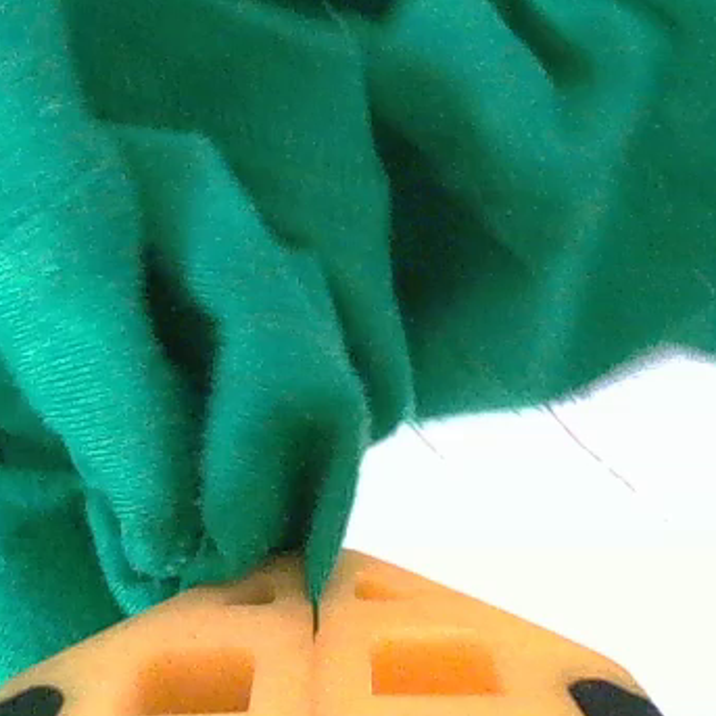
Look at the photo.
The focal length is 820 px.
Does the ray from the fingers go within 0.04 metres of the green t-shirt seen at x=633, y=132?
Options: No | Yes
No
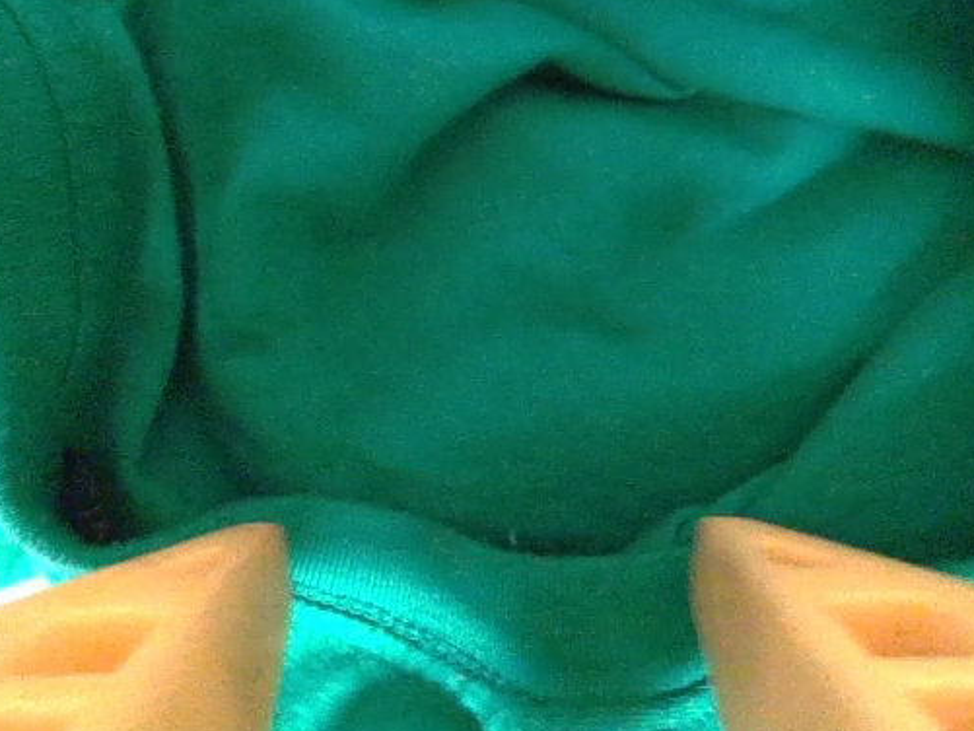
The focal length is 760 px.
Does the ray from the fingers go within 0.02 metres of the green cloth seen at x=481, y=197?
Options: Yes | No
No
